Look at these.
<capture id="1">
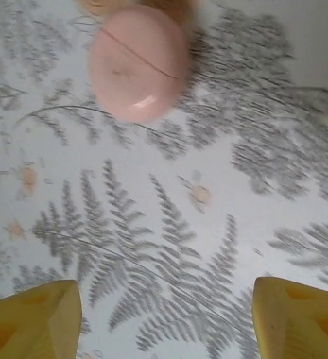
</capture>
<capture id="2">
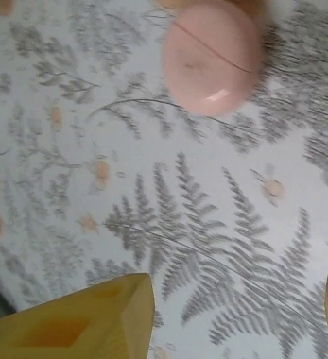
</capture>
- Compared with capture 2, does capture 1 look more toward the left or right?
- Right.
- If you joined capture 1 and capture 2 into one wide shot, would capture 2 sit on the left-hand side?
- Yes.
